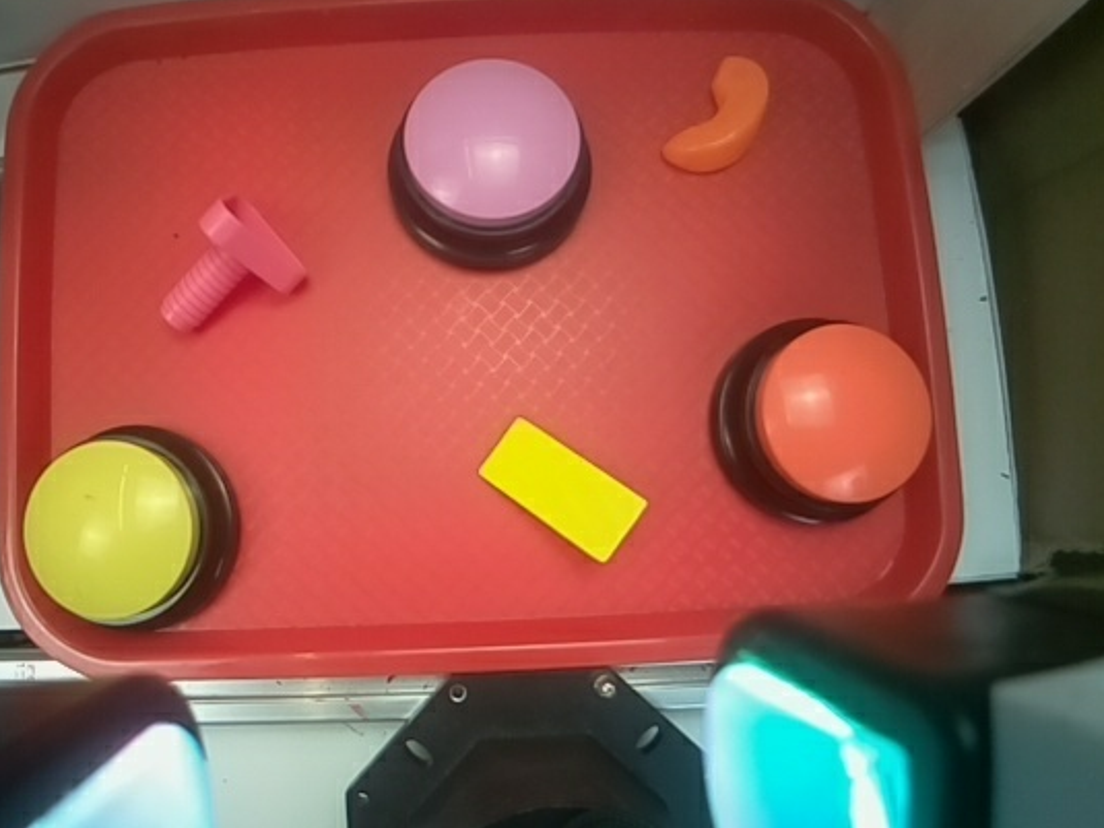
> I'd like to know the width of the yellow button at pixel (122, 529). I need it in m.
0.069 meters
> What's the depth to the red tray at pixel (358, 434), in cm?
29.1 centimeters
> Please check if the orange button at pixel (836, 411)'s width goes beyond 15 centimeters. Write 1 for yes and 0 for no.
0
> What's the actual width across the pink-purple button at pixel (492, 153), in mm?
69 millimeters
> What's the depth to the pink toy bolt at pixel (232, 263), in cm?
27.3 centimeters
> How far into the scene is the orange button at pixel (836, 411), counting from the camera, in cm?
25.4 centimeters
